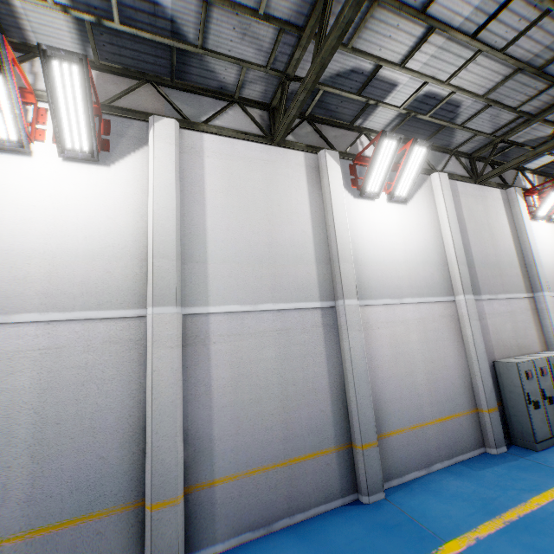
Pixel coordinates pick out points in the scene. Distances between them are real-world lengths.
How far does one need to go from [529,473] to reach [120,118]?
1161 centimetres

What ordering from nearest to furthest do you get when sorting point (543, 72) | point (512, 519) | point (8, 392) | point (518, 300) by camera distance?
point (8, 392) → point (512, 519) → point (543, 72) → point (518, 300)

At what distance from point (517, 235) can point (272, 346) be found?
10087 mm

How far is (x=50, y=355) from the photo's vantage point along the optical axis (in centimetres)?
438

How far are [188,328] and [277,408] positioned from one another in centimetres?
237

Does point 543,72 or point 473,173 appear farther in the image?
point 473,173

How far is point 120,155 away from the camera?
17.7ft

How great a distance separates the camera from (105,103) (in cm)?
546

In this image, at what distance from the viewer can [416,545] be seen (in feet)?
14.6

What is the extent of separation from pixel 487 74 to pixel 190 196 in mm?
7621

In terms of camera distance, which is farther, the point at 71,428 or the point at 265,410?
the point at 265,410

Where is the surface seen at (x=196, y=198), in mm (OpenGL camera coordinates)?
(-1676, 1639, -5797)

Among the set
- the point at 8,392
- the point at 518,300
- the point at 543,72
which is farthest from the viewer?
the point at 518,300

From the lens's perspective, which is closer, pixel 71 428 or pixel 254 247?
pixel 71 428

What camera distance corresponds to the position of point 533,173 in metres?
11.3

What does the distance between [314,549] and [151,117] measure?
330 inches

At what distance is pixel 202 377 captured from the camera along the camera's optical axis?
202 inches

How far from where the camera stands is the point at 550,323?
9.17 meters

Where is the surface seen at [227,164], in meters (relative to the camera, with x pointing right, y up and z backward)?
(-1.12, 2.54, -6.23)

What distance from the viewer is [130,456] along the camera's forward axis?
4484mm

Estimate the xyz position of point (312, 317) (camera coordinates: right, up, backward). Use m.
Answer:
(0.79, -0.90, -6.22)

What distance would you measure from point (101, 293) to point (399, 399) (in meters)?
6.79

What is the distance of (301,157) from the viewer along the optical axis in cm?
705
